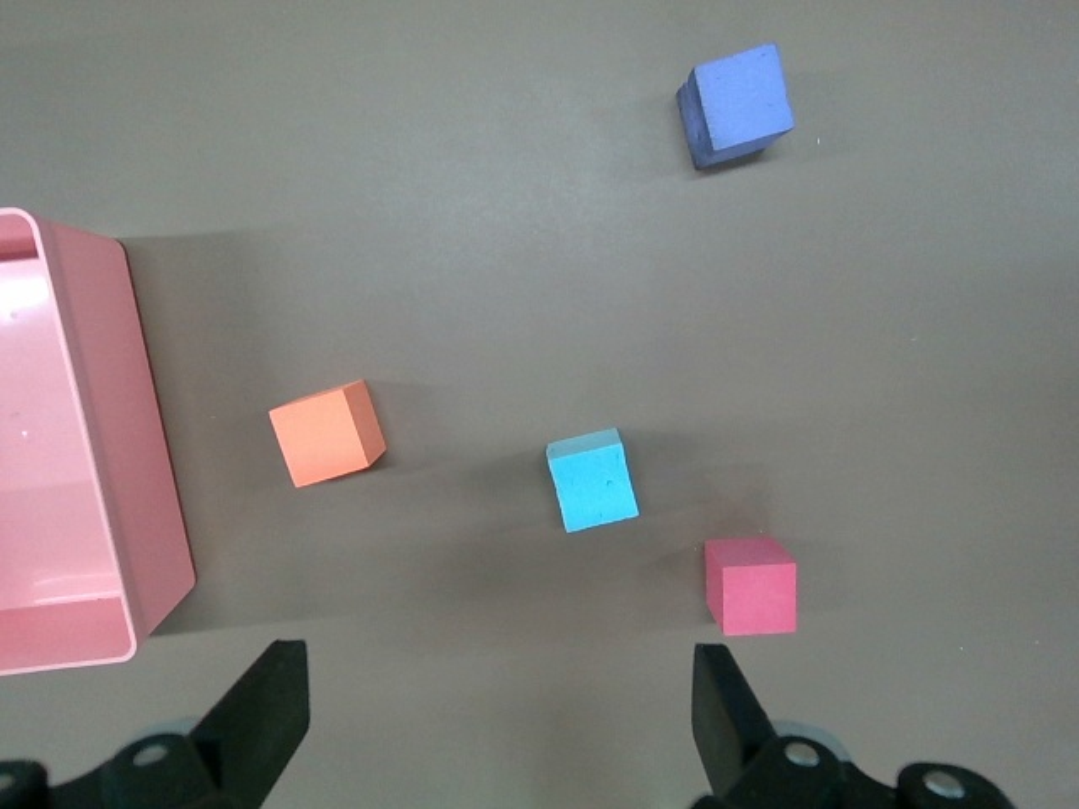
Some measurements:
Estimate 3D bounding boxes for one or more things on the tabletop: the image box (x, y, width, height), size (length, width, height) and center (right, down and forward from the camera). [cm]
- light blue cube: [678, 44, 116, 125]; [6.7, 6.5, 6.0]; [13.9, -21.3, 48.0] cm
- orange cube: [270, 379, 116, 108]; [6.7, 6.4, 6.1]; [-16.2, 1.9, 51.9] cm
- light blue cube: [546, 428, 93, 105]; [6.6, 5.6, 6.2]; [4.0, 5.5, 52.3] cm

